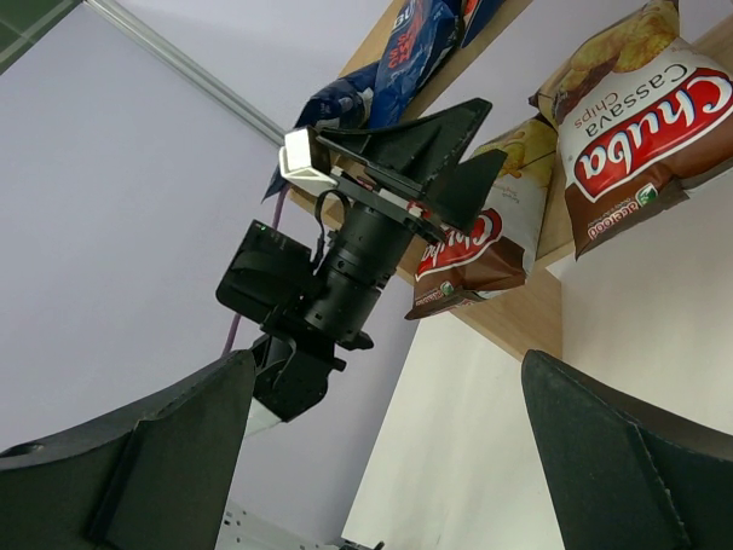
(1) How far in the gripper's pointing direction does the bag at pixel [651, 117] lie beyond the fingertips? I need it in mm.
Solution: About 268 mm.
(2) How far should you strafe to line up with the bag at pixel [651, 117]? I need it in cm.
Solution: 21.1 cm right, roughly.
